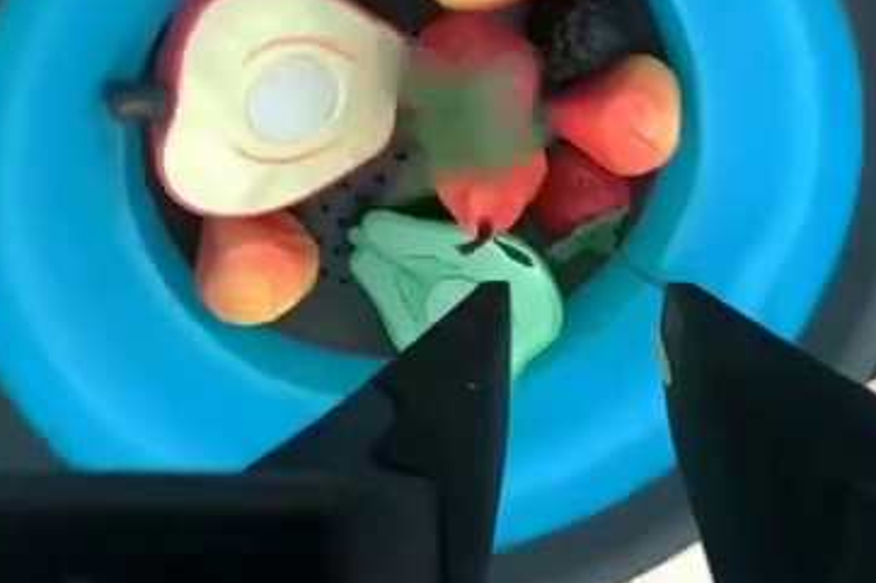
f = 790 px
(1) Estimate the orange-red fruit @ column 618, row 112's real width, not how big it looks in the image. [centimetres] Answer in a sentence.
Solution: Side to side, the width of the orange-red fruit @ column 618, row 112 is about 2.9 cm.
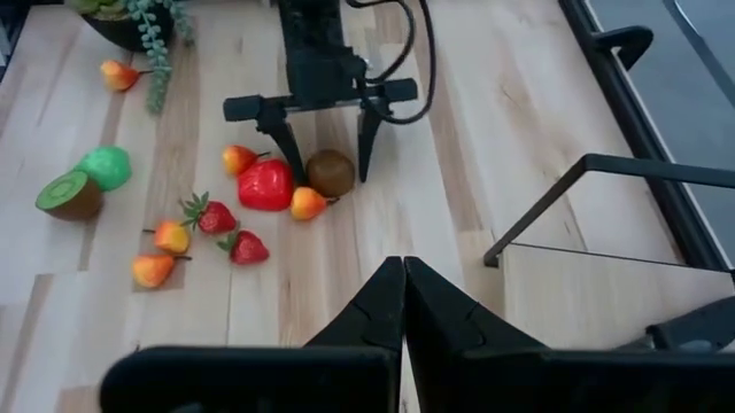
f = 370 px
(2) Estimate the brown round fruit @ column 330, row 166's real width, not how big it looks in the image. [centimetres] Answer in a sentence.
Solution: Side to side, the width of the brown round fruit @ column 330, row 166 is about 4.7 cm.
